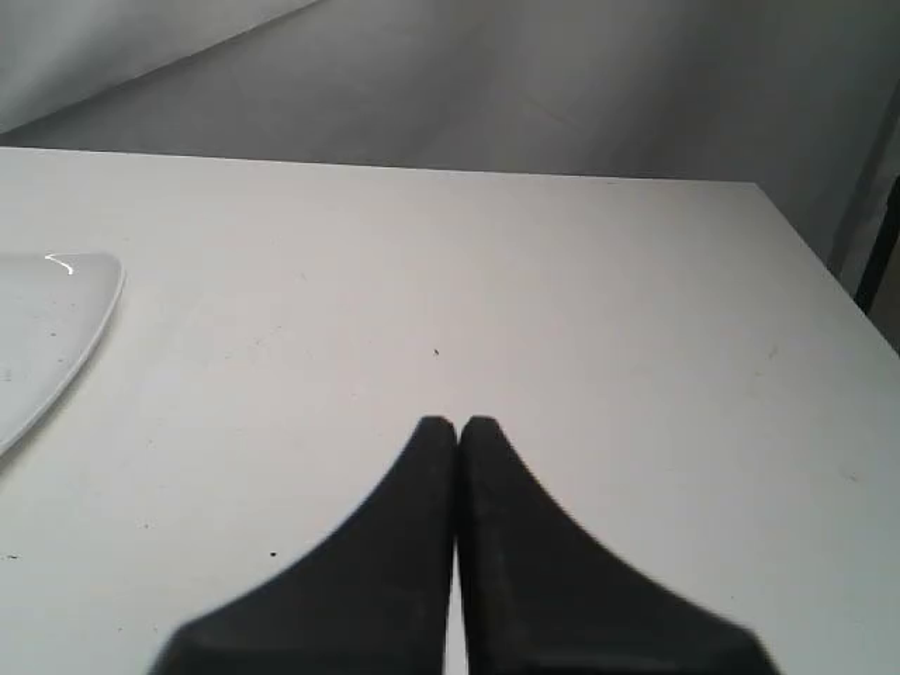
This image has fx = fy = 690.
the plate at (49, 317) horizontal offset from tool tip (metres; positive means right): -0.241
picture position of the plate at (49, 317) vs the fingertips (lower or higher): higher
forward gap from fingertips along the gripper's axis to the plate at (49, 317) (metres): 0.300
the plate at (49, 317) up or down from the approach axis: down
